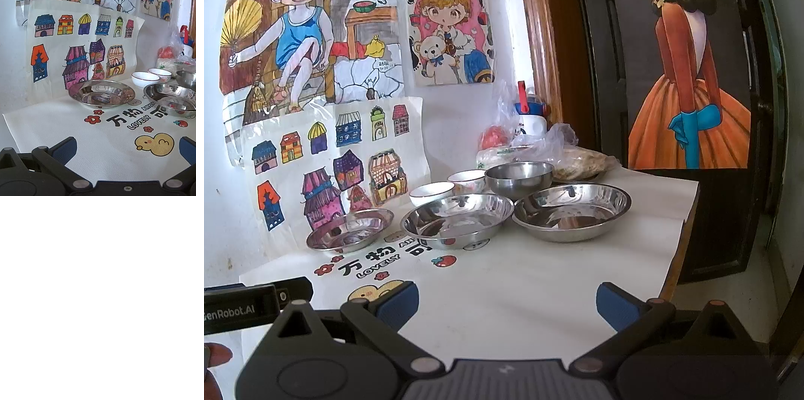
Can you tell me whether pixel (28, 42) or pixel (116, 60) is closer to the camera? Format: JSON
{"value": "pixel (28, 42)"}
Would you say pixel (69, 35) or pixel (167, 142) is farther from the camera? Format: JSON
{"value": "pixel (69, 35)"}
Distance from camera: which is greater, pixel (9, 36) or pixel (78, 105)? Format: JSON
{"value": "pixel (78, 105)"}
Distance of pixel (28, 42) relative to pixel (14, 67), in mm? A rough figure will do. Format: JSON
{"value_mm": 61}
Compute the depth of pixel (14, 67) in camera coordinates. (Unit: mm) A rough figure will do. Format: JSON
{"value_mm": 300}
